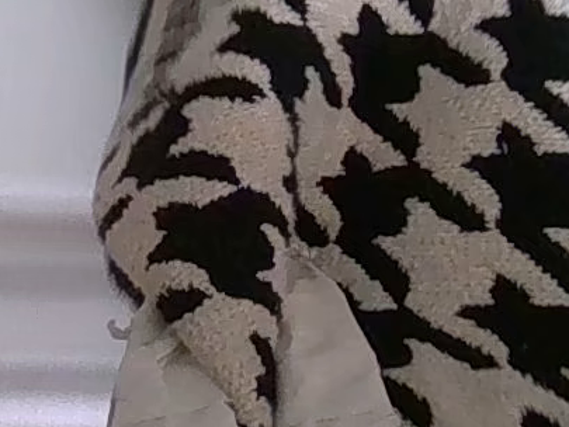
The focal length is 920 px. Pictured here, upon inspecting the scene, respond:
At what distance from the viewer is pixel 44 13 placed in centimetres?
38.2

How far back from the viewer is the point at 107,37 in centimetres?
38.7

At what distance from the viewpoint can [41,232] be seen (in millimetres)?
359

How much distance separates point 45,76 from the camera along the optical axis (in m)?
0.377
